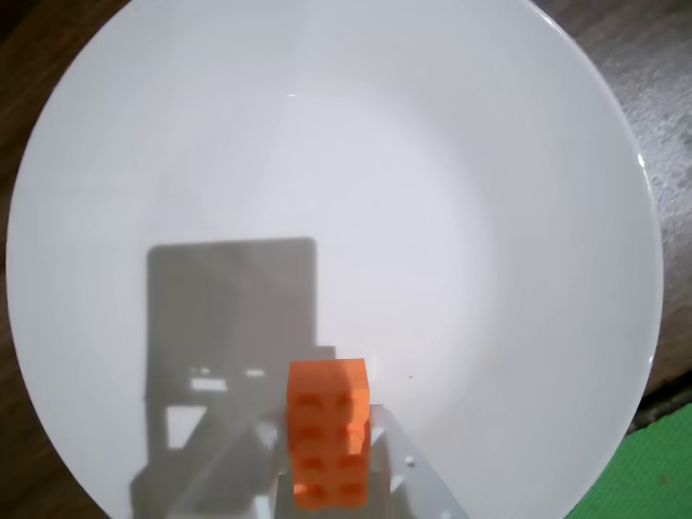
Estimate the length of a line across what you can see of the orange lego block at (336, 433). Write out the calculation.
Physical size ≈ 2.2 cm
Edges: (288, 435), (370, 433)
Apparent size = sqrt((370 - 288)^2 + (435 - 433)^2) = 82 px
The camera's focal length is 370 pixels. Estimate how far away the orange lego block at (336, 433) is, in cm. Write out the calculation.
Depth = focal length * physical size / apparent size = 370 * 2.2 / 82 = 9.9 cm
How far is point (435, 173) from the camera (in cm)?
11.8
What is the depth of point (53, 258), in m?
0.143
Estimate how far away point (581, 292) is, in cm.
9.7
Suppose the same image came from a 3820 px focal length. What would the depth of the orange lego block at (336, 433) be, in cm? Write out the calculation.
Depth = focal length * physical size / apparent size = 3820 * 2.2 / 82 = 102.5 cm
